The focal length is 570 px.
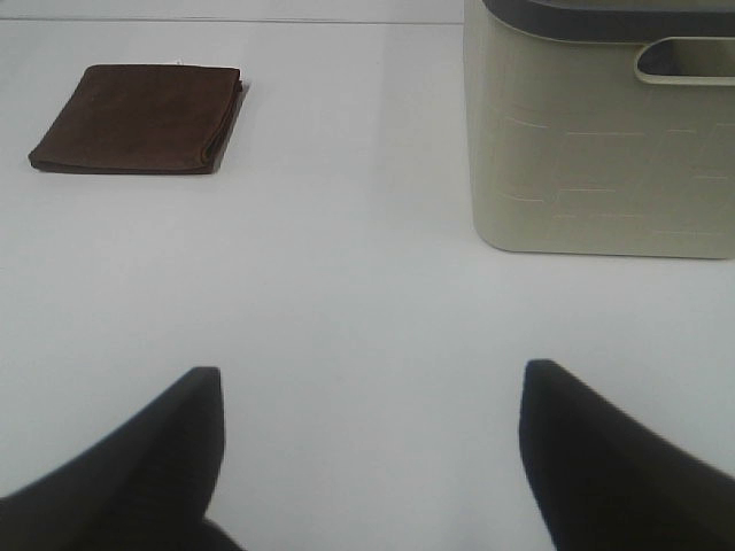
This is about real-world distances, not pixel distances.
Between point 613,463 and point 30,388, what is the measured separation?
406 millimetres

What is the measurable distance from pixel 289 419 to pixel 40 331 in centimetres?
19.8

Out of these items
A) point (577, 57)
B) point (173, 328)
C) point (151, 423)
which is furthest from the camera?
point (173, 328)

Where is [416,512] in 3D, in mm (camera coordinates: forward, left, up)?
(332, -28, -147)

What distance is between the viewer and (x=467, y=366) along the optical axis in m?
0.390

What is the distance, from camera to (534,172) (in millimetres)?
375

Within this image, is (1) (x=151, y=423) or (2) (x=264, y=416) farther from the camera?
(2) (x=264, y=416)

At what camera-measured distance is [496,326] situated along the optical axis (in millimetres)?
410

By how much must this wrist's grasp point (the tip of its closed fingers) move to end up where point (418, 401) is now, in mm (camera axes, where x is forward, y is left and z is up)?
(255, -33, -64)

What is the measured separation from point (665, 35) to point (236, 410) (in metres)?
0.324

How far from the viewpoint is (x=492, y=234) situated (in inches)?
17.46

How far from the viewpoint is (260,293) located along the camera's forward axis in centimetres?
43.5

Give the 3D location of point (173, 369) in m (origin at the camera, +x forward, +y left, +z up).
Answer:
(0.395, 0.133, -0.078)

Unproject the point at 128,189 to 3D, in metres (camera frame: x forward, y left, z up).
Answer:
(0.512, 0.212, 0.058)

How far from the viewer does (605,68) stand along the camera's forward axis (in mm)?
305

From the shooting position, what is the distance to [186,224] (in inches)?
19.05

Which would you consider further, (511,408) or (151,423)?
(511,408)

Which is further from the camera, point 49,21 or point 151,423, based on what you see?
point 49,21

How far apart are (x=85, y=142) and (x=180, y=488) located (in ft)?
1.699

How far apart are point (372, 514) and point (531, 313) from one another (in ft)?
0.584

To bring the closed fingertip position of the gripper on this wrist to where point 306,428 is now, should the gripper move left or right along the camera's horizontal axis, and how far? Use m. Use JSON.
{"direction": "left", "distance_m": 0.039}

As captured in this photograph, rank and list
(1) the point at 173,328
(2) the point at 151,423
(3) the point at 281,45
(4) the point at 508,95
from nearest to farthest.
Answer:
(2) the point at 151,423
(4) the point at 508,95
(1) the point at 173,328
(3) the point at 281,45

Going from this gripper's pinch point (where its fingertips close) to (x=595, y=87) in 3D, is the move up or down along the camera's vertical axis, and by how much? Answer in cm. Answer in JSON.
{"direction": "up", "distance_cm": 12.3}

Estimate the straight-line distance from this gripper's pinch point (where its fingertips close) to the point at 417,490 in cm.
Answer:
24.5

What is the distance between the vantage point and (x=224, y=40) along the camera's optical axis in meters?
0.664

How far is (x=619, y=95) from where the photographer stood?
31.8 cm

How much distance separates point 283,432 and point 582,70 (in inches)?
10.82
